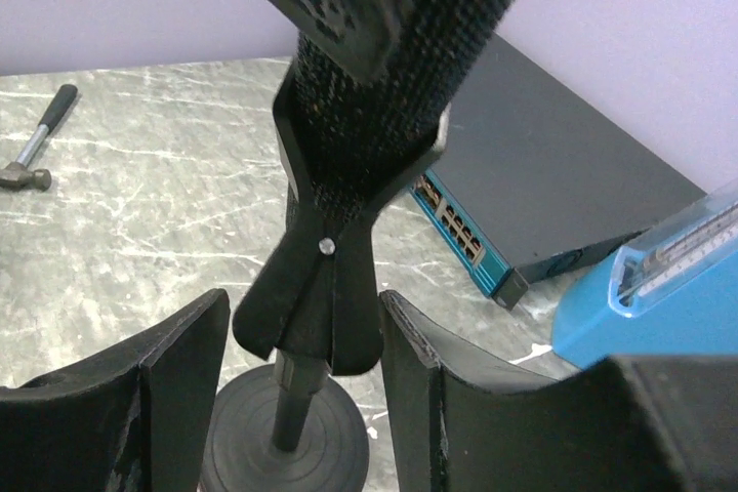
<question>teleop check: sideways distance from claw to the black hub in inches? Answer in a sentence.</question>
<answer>It comes to 1.5 inches to the left.</answer>
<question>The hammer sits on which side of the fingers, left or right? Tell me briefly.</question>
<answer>My answer: left.</answer>
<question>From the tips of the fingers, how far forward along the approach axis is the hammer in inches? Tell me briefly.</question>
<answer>Roughly 8.6 inches.</answer>
